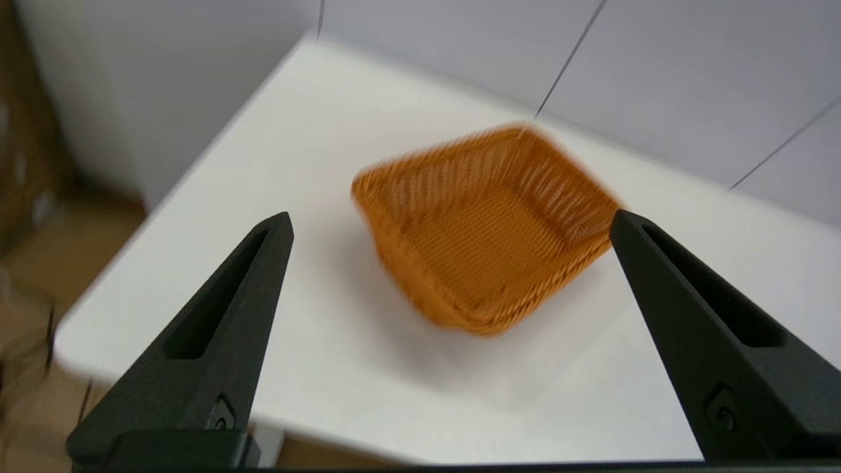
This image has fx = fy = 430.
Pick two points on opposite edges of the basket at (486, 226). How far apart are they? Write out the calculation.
True span ≈ 19.5 cm
Opposite edges: (432, 149), (549, 296)
Span in the image = √((549 − 432)² + (296 − 149)²) = 188 px
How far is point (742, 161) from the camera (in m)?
0.76
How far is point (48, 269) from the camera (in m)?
1.01
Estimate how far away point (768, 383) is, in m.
0.07
